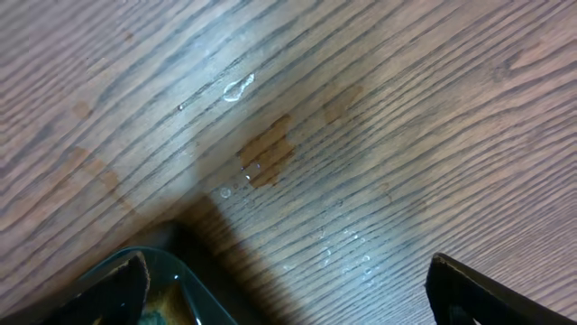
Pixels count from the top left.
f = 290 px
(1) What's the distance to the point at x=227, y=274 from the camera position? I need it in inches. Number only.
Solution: 7.6
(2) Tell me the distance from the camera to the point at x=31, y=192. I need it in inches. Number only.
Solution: 6.8
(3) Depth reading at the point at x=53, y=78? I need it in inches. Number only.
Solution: 6.2
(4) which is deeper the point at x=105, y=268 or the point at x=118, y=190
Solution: point at x=118, y=190
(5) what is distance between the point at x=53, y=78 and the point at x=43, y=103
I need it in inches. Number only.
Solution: 0.6
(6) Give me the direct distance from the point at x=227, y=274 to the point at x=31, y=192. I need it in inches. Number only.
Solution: 5.1
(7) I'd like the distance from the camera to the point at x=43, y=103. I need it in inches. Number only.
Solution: 6.4
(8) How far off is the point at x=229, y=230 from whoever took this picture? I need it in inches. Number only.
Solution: 7.4
